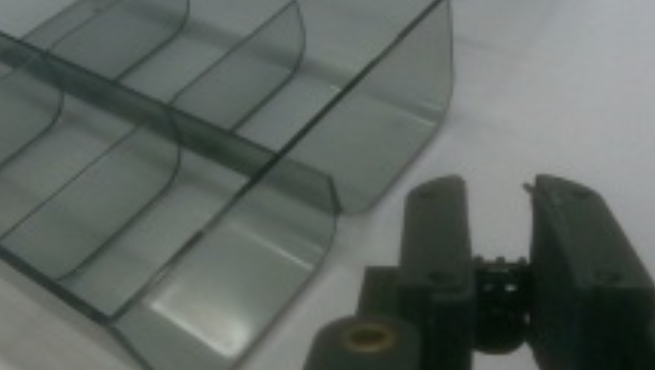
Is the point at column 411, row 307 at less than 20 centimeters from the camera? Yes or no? yes
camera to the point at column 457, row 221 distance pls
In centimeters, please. ~8.7 centimeters
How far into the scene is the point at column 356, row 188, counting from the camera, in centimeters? ~18.5 centimeters
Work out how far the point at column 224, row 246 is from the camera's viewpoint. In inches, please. ~5.8 inches
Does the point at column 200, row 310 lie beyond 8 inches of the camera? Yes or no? no
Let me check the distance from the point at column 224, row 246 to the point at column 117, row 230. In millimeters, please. ~71 millimeters
